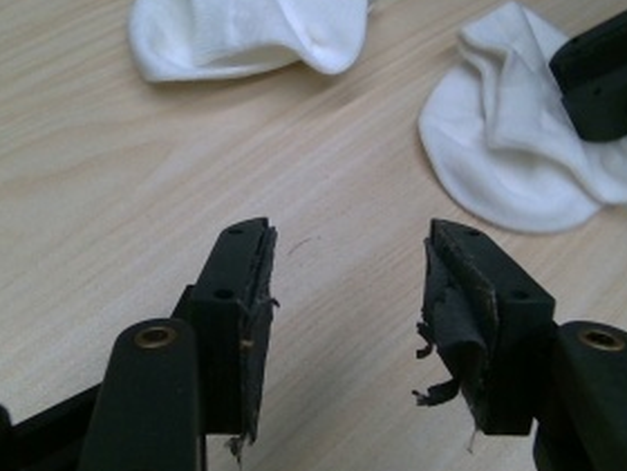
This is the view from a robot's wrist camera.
> Please tell me the depth of the surface at (x=256, y=252) as seen from the camera.
9.0 centimeters
> Camera distance of the surface at (x=104, y=344)?
13.3 centimeters
> which of the surface at (x=162, y=178) and the surface at (x=516, y=292) does the camera see from farther away
the surface at (x=162, y=178)
> distance from camera to the surface at (x=379, y=254)?
15.6 centimeters
> Which one is closer to the lens, the surface at (x=540, y=117) or the surface at (x=110, y=220), in this image?
the surface at (x=110, y=220)
> need distance the surface at (x=379, y=254) to the surface at (x=110, y=220)
8.6 centimeters
> what is distance between the surface at (x=540, y=117) and the surface at (x=516, y=292)
13.5 centimeters
